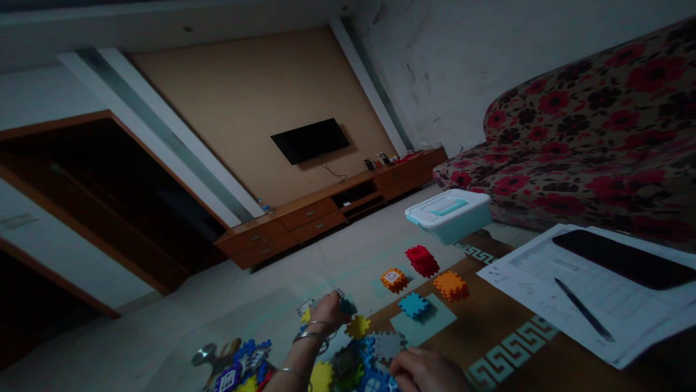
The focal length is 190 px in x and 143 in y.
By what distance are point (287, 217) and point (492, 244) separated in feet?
5.487

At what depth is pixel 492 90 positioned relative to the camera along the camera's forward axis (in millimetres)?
1290

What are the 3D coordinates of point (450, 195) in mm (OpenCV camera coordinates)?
(377, -2, 653)

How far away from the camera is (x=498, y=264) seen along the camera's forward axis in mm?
433

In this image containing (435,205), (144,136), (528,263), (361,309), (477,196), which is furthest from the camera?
(144,136)

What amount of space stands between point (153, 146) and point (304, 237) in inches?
67.15

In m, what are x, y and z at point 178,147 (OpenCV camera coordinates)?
(-1.475, -0.572, 1.802)

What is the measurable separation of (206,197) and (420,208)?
7.326 feet

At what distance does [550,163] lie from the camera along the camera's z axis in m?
0.853

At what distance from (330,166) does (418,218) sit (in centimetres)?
186.5

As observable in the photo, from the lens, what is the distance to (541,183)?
2.355ft

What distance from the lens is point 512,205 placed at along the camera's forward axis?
0.852m

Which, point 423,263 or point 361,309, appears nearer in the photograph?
point 423,263

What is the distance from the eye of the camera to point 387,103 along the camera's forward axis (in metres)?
2.199

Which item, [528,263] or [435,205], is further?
[435,205]

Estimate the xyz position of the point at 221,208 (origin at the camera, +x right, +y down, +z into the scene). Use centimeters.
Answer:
(-135.0, 16.5, 222.5)

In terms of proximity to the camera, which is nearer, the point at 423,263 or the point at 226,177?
the point at 423,263

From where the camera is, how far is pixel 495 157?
42.78 inches

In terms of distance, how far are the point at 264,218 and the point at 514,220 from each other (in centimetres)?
226.7

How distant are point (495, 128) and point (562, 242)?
3.425 feet

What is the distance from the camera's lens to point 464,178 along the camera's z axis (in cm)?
102.5

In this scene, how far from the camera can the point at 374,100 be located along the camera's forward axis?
212.5 cm

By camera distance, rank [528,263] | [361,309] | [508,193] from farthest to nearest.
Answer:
1. [361,309]
2. [508,193]
3. [528,263]
